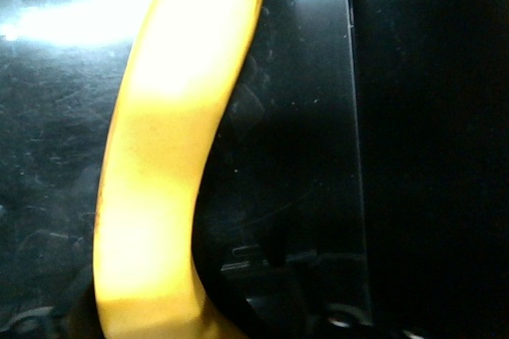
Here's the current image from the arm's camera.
From the end effector fingertips to the banana it is 4.2 centimeters.
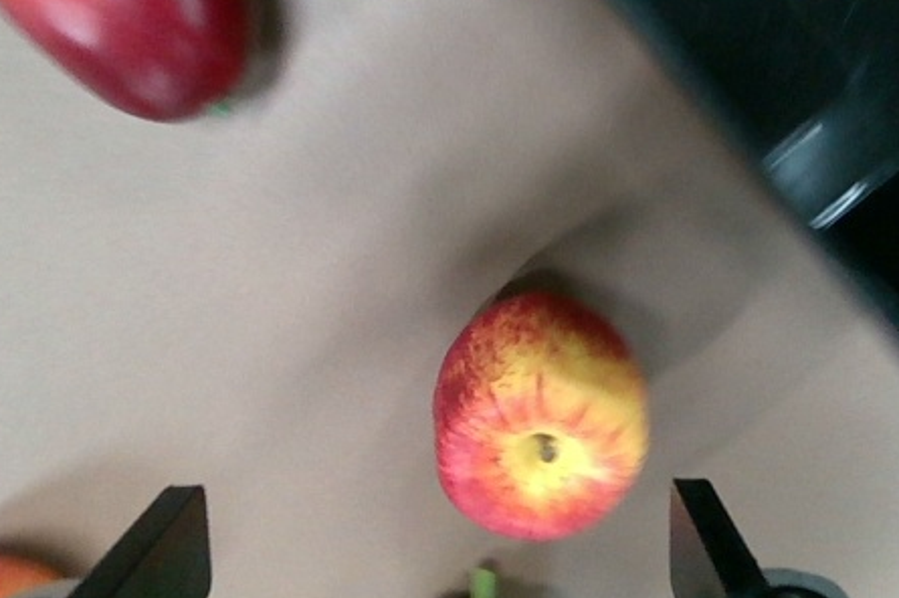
From the end effector fingertips to the apple @ column 538, row 396 it is 7.0 centimeters.
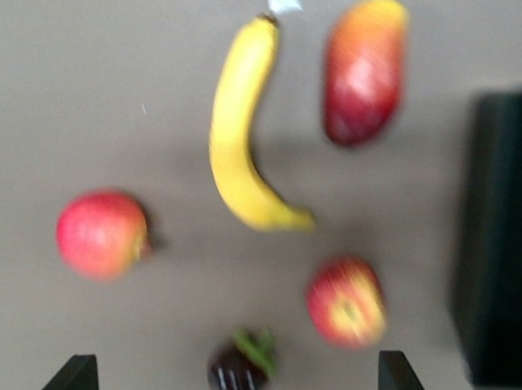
From the end effector fingertips to the banana it is 26.1 centimeters.
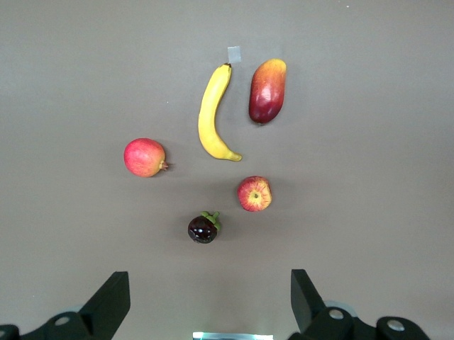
From the end effector fingertips to the banana it is 39.4 centimeters.
